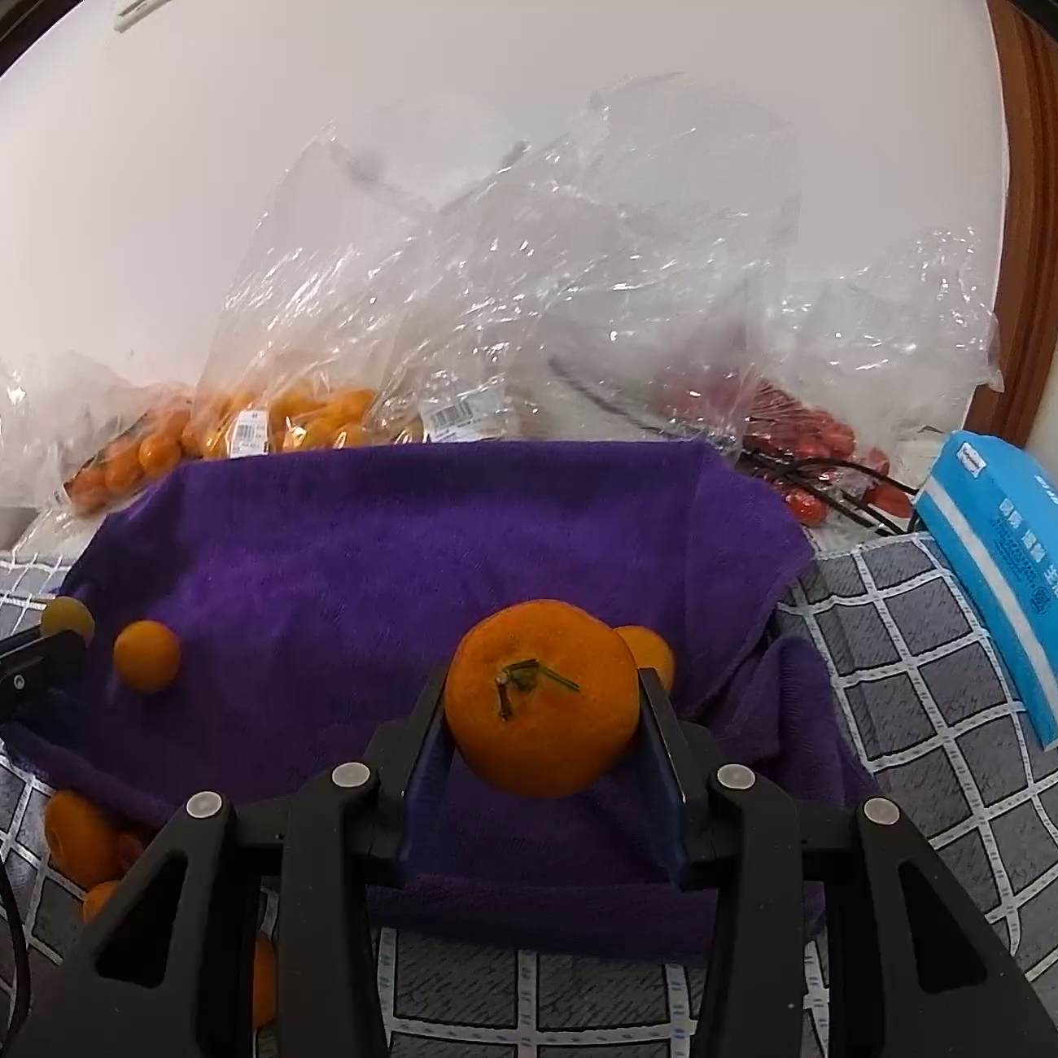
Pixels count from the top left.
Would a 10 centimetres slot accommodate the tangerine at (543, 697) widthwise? yes
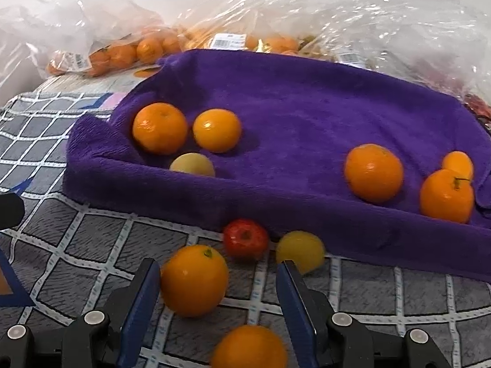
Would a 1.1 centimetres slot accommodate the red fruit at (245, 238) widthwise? no
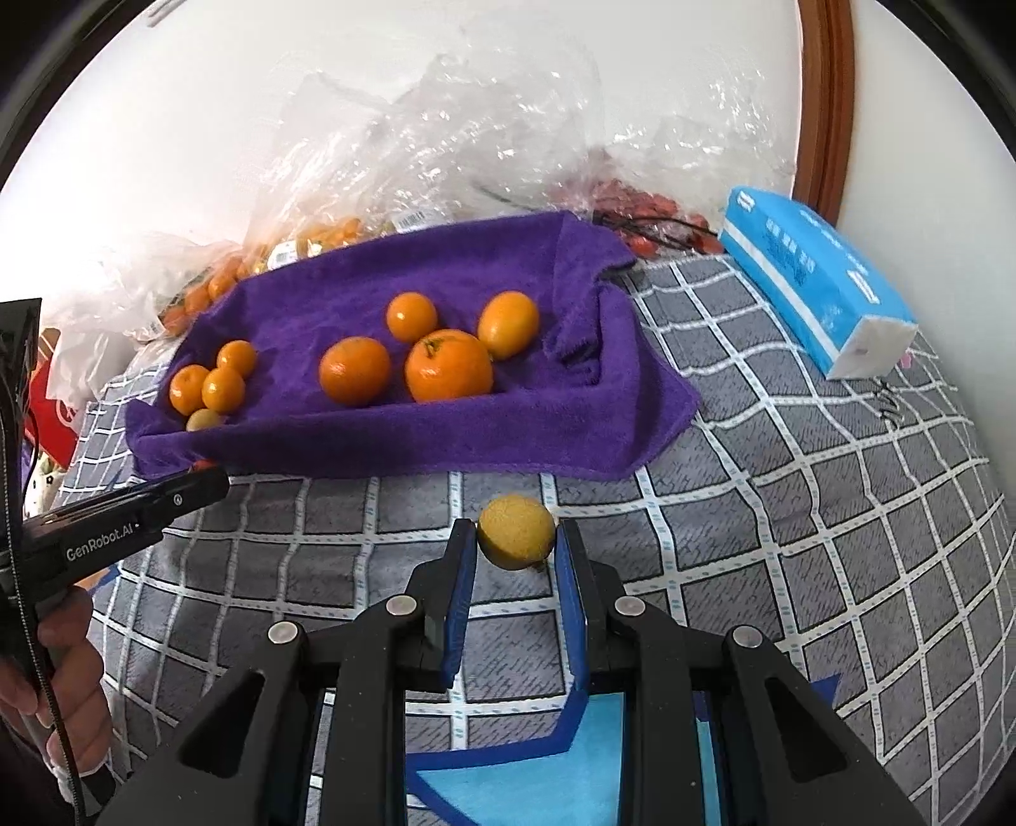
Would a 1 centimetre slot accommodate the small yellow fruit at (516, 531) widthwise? no
